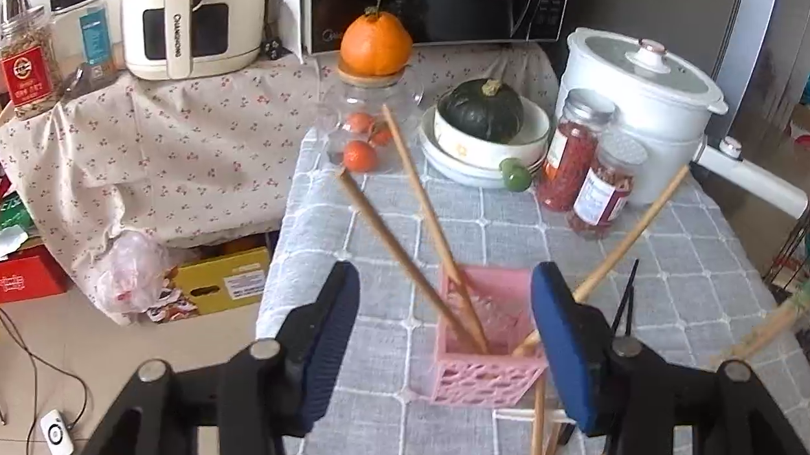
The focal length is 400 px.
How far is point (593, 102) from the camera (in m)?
0.418
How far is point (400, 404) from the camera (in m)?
0.271
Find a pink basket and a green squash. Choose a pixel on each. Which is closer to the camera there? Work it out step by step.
Pink basket: at (495, 379), depth ~ 24.0 cm
Green squash: at (484, 107), depth ~ 47.4 cm
Comparison: 24.0 < 47.4
Closer: pink basket
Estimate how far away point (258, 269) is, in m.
0.611
